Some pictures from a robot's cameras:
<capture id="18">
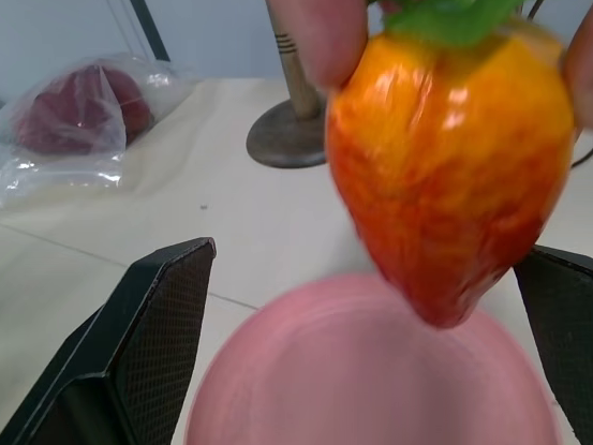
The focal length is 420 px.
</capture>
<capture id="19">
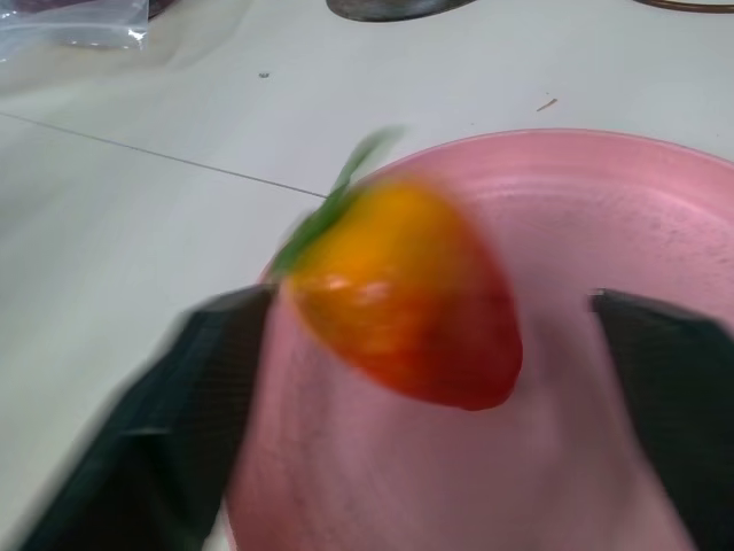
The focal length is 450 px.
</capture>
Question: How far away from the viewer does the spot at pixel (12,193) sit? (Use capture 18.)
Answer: 548 mm.

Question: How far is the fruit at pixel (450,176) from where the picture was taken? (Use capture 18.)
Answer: 76 mm.

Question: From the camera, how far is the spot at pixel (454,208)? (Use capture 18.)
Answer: 79 mm.

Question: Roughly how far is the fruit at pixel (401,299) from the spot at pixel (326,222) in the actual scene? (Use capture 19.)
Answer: 28 mm.

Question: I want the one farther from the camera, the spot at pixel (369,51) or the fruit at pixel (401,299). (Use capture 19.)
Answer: The spot at pixel (369,51).

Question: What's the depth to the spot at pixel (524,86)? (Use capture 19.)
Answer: 280 mm.

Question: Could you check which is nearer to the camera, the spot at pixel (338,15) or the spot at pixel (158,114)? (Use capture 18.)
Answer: The spot at pixel (338,15).

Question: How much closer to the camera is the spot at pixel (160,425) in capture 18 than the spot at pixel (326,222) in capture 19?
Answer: 41 mm.

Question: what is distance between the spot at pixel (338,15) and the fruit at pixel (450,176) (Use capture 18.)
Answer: 35 mm.

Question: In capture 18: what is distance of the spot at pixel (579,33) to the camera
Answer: 75 mm.

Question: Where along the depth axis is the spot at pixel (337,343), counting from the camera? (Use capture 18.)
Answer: 298 mm.

